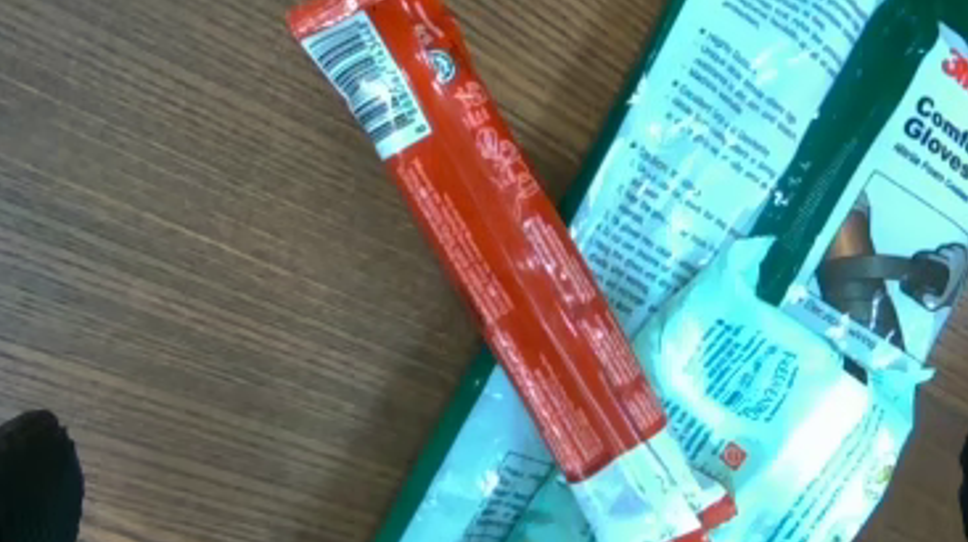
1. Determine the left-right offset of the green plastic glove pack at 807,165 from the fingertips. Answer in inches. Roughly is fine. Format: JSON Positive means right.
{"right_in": 3}
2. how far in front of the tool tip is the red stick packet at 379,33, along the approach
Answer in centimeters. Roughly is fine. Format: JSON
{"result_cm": 11}
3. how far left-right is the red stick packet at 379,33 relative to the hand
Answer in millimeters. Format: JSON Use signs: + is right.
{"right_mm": -32}
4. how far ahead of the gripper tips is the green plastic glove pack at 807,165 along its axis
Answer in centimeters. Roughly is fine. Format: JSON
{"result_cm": 13}
